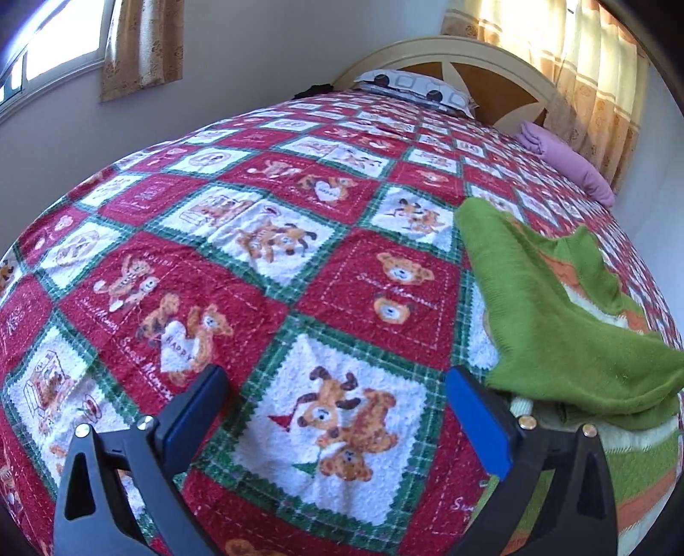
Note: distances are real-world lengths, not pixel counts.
The distance of the spot at (164, 430) from the spot at (218, 447) is about 3 cm.
The spot at (498, 255) and the patterned pillow seen at (419, 90) sit about 120 cm from each other.
The depth of the spot at (281, 394) is 10 cm.
Along the camera's viewing axis, the patterned pillow seen at (419, 90) is 90 cm out.
By my estimate, the spot at (164, 430) is 6 cm from the camera.
The camera depth at the spot at (176, 110) is 82 cm.
Out of the spot at (216, 161) and the spot at (498, 255), closest to the camera is the spot at (498, 255).
